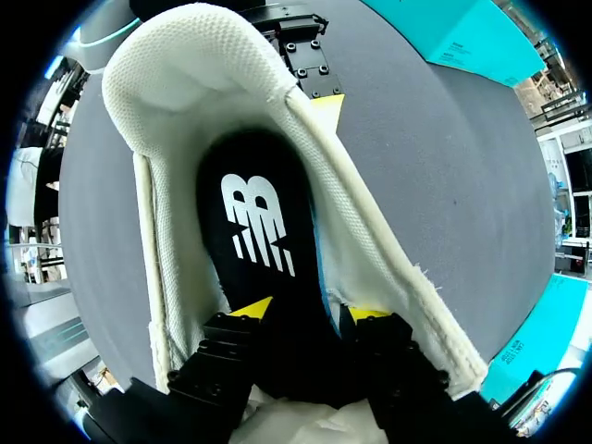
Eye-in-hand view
How much distance separates the camera from pixel (x=418, y=187)?
Answer: 5.3 in
What depth would a depth sensor at the camera report for pixel (x=410, y=137)?
Answer: 5.3 in
distance from camera to pixel (x=458, y=217)?
Answer: 5.3 in
At what distance from the camera does pixel (x=354, y=148) appear?
Answer: 5.2 in
Does pixel (x=436, y=137) fall at a range of less than 3 in from the camera?
Answer: no
What's the z-distance of pixel (x=361, y=168) from the camera?
Answer: 5.2 in
